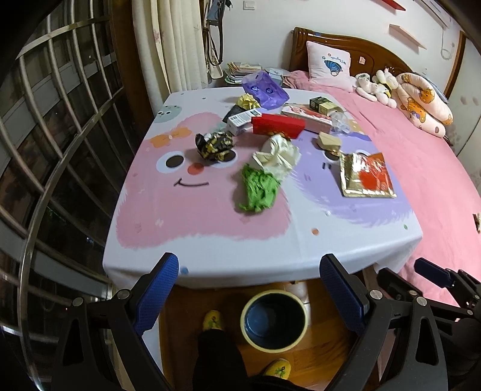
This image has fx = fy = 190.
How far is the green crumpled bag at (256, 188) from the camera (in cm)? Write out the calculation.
Actual size ≈ 7.3 cm
Edges: (248, 212), (263, 171)
Size in the image = sqrt((263 - 248)^2 + (212 - 171)^2) = 44 px
Distance = focal length * actual size / size in the image = 190 * 7.3 / 44 = 31.5 cm
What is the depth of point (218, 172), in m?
0.36
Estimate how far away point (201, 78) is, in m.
0.83
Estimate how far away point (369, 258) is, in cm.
29.7
